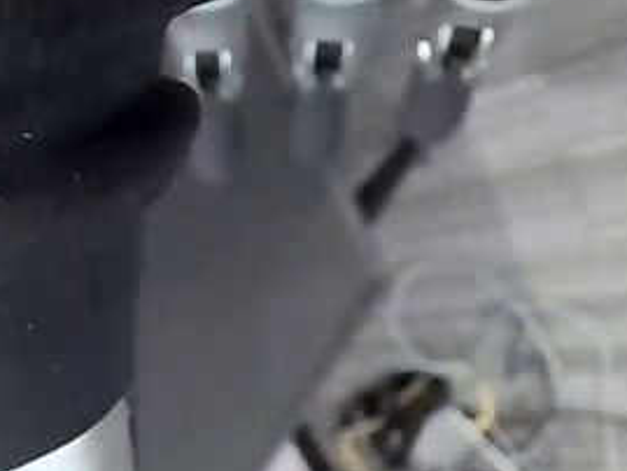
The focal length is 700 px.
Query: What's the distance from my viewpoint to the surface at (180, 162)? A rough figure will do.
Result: 7 cm from the camera.
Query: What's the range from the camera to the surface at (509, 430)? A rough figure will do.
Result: Somewhere near 97 cm.
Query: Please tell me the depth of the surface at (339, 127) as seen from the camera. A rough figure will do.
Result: It's about 18 cm away.
